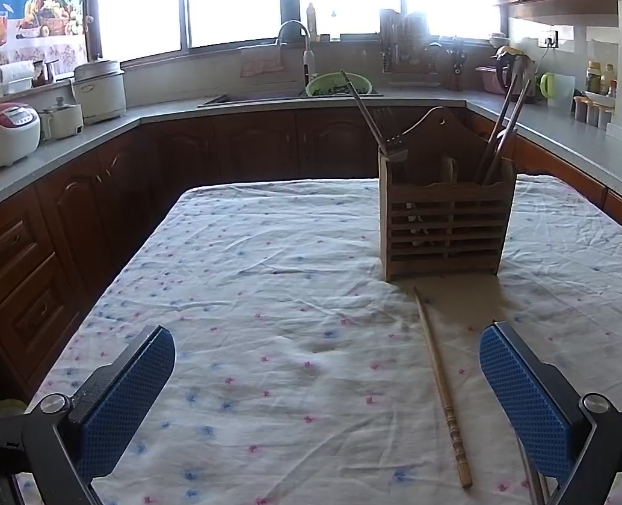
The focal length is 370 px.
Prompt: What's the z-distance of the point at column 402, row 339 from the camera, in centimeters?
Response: 33.2 cm

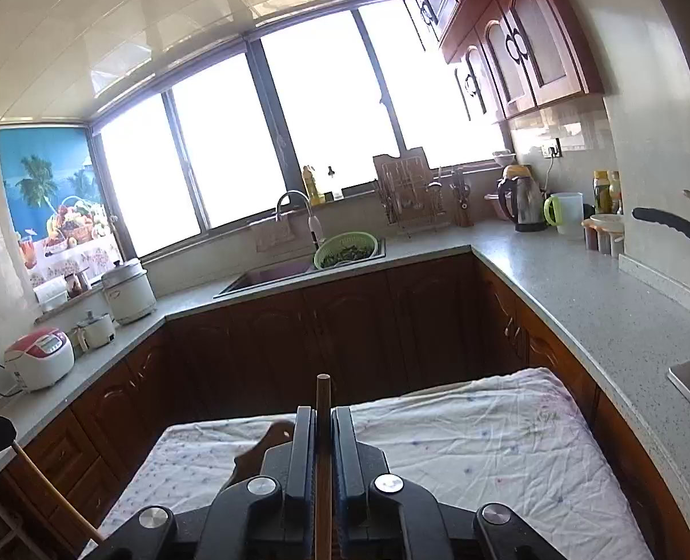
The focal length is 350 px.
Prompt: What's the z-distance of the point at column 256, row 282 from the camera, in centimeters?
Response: 184.3 cm

